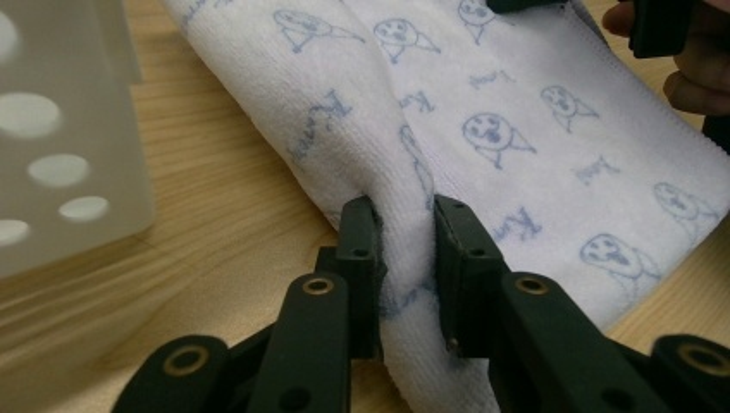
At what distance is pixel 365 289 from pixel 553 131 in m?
0.13

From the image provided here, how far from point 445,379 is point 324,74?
82mm

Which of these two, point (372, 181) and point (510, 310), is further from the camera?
point (372, 181)

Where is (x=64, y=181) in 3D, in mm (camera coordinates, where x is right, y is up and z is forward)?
(-62, 5, 76)

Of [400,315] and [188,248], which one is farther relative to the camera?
[188,248]

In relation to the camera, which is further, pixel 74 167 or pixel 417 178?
pixel 417 178

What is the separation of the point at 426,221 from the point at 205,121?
0.09 m

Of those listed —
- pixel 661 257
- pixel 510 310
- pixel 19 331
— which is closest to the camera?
pixel 510 310

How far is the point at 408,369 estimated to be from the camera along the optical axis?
3.33 inches

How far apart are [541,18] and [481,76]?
50 millimetres

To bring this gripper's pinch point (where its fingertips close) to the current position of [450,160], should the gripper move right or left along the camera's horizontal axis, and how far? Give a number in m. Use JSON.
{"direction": "right", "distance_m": 0.021}

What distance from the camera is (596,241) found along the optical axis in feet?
0.45

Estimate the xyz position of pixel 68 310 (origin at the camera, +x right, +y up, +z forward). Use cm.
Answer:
(-7.4, -2.6, 9.2)

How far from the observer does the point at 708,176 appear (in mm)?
167

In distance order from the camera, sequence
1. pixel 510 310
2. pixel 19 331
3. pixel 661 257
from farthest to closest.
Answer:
1. pixel 661 257
2. pixel 19 331
3. pixel 510 310

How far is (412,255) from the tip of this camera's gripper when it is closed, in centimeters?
2.2

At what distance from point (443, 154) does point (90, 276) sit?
0.11m

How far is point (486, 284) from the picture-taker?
3.01 inches

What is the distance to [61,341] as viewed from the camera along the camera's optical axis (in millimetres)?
88

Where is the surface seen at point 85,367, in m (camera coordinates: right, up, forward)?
(-0.066, -0.038, 0.087)

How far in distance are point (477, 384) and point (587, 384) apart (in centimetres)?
4.3

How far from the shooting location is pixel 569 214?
0.14 m

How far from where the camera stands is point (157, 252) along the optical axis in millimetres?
106

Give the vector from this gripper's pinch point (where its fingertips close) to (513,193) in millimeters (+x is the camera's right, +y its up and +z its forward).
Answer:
(46, 12, 26)

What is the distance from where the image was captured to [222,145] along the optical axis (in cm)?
13.3

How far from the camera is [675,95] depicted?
0.615 feet

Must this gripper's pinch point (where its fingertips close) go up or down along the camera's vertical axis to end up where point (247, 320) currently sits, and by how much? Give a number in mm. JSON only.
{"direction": "down", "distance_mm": 24}
